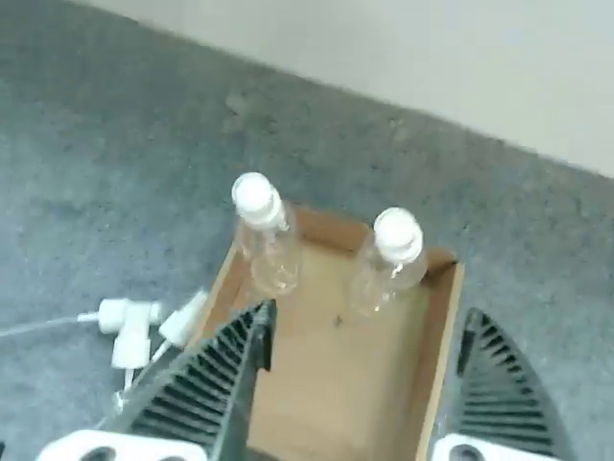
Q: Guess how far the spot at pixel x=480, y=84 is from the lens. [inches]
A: 13.5 inches.
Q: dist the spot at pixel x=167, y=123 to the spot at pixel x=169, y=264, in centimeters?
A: 13.3 centimeters.
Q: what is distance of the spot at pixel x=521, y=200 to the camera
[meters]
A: 0.361 meters.
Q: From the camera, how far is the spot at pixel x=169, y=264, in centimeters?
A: 32.9 centimeters.
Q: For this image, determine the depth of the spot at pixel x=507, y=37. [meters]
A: 0.299 meters.
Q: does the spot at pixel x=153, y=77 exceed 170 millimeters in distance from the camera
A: Yep.
